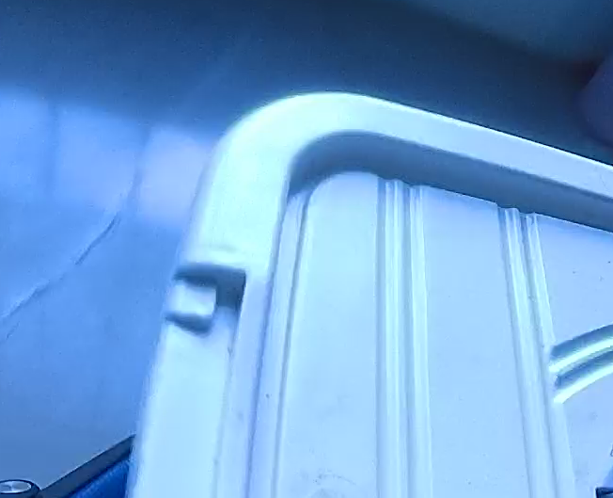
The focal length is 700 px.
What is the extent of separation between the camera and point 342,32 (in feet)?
1.82

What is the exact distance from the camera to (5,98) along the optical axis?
40.3cm

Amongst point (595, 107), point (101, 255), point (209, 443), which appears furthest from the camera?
point (595, 107)

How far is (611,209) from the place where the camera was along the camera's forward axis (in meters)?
0.16

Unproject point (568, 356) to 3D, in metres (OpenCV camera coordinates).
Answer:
(0.053, 0.022, 0.135)

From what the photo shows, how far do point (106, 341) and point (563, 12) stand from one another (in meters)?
0.50

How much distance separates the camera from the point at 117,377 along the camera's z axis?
0.33 meters

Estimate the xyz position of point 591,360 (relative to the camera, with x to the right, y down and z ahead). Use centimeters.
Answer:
(5.8, 2.3, 13.6)

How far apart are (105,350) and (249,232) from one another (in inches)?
9.07

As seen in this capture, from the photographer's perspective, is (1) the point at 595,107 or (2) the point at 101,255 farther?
(1) the point at 595,107

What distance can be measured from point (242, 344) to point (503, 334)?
0.167 ft

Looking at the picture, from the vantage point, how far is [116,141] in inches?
16.30

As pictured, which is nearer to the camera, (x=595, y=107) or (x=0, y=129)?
(x=0, y=129)

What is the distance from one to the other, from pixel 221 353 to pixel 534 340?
0.202ft

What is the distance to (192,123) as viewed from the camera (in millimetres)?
444

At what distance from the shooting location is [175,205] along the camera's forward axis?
403mm

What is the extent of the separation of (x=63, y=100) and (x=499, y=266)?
35.0 centimetres

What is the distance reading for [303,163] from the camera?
147 mm

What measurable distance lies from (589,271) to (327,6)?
0.47 m

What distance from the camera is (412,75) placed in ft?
1.80

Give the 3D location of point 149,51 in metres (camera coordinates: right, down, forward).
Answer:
(-0.111, -0.136, 0.469)

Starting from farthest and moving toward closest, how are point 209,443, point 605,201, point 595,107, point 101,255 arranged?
point 595,107, point 101,255, point 605,201, point 209,443
